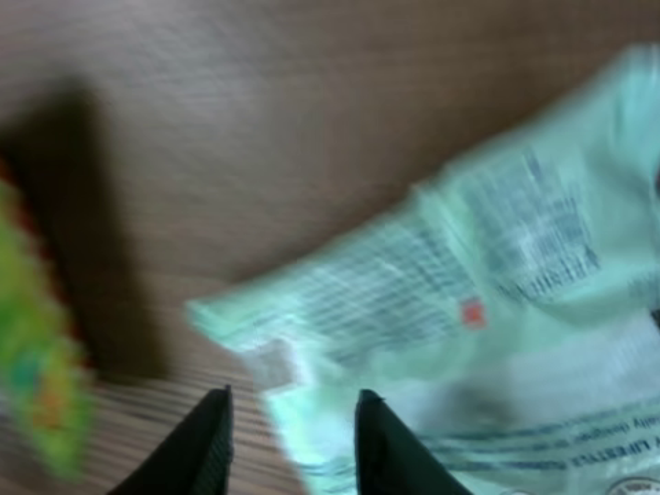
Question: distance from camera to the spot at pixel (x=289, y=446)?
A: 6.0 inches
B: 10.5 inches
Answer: A: 6.0 inches

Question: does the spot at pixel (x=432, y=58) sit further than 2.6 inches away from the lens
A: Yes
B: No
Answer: A: Yes

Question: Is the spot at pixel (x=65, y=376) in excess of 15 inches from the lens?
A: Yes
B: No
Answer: B: No

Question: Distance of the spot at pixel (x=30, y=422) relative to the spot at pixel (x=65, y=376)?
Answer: 0.8 inches

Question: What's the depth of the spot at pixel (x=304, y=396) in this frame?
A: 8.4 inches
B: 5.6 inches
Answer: B: 5.6 inches

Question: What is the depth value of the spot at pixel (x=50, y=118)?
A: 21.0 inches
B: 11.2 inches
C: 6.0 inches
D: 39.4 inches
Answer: C: 6.0 inches

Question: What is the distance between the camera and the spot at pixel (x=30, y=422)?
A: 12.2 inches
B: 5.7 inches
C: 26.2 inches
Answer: B: 5.7 inches

